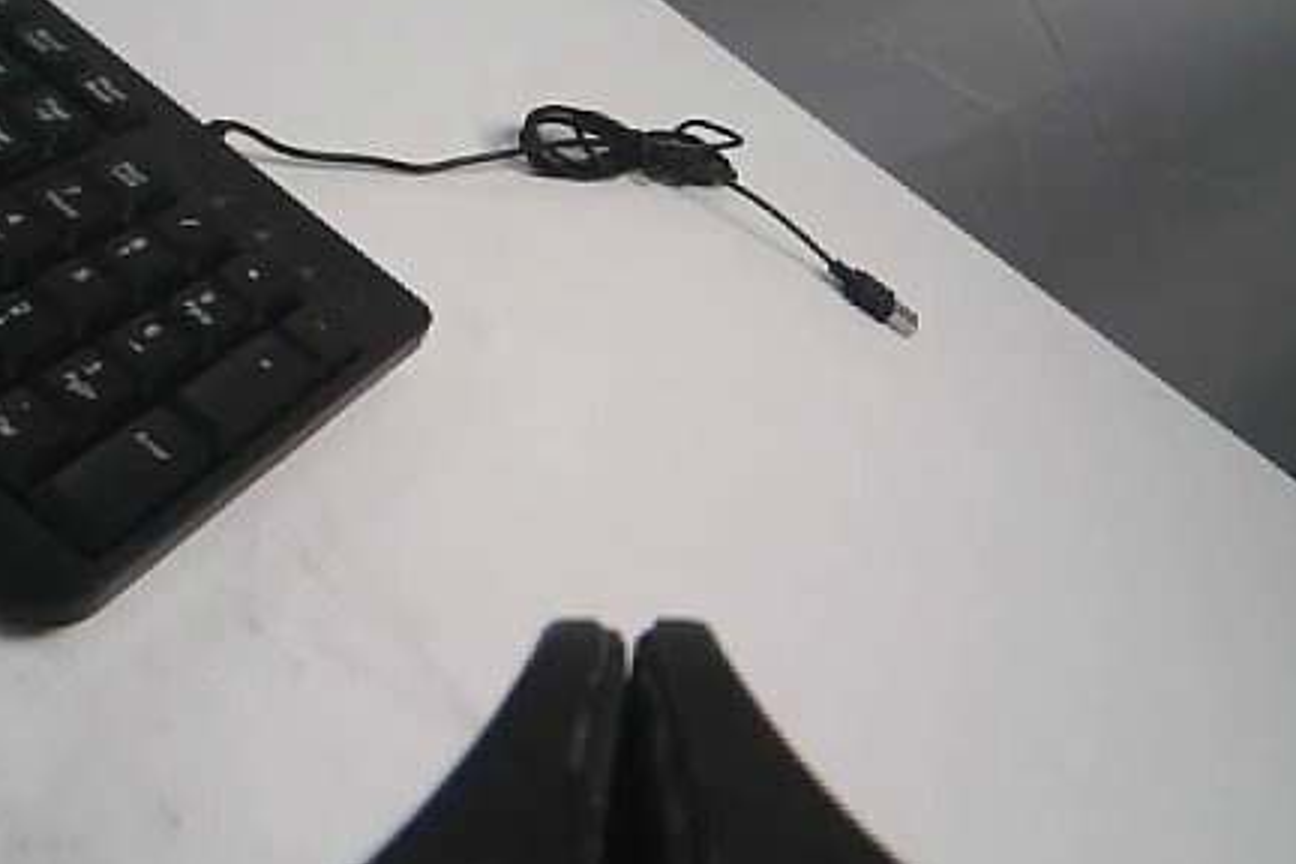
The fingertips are 6 in off the work surface.
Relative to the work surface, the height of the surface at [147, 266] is 1 in.
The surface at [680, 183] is 0 in above the work surface.
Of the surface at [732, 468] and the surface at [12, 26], the surface at [732, 468] is lower.
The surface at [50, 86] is 1 in above the work surface.
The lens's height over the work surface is 9 in.
